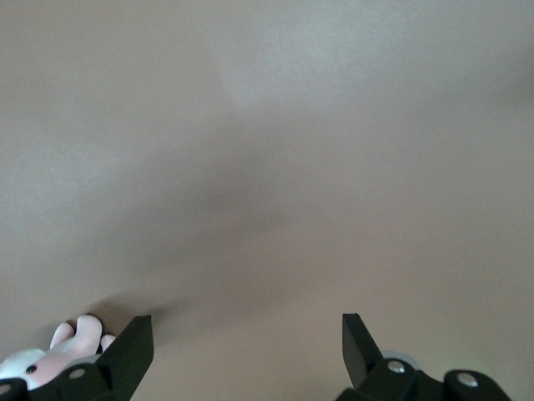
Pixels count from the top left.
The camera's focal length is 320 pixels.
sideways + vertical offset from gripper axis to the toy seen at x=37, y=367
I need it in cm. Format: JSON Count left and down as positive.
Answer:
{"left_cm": 30.5, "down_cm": 19.9}
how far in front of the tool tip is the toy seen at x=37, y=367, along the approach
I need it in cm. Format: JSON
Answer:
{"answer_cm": 25.9}
